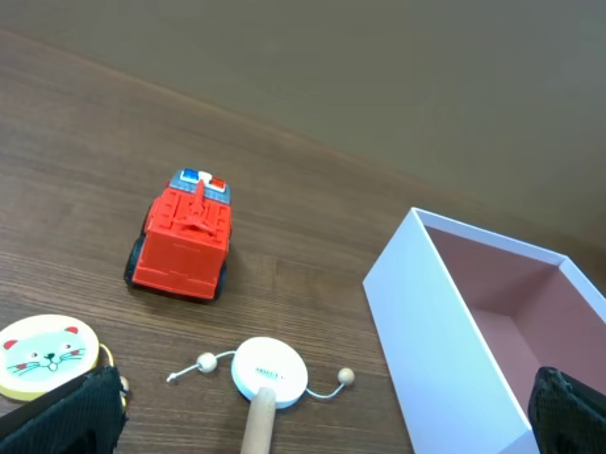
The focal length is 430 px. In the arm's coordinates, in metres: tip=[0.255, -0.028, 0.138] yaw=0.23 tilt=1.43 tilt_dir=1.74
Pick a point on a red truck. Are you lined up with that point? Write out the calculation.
Red truck: pixel (179, 250)
Going straight down, the gripper lands: below the picture
Offset right in the picture ≈ -0.051 m
Offset up in the picture ≈ 0.140 m
Picture right, in the arm's axes = (cos(yaw), sin(yaw)) = (cos(0.23), sin(0.23)) = (0.974, 0.228)
Picture up, in the arm's axes = (-sin(yaw), cos(yaw)) = (-0.228, 0.974)
Move = offset right × picture right + offset up × picture up = -0.051 × (0.974, 0.228) + 0.140 × (-0.228, 0.974) = (-0.082, 0.125) m
Goal = tip + move = (0.255, -0.028) + (-0.082, 0.125) = (0.173, 0.097) m
Distance to move = √((-0.082)² + 0.125²) = 0.149 m
Lined up (within 0.02 m)? 0.149 ≥ 0.02, so no
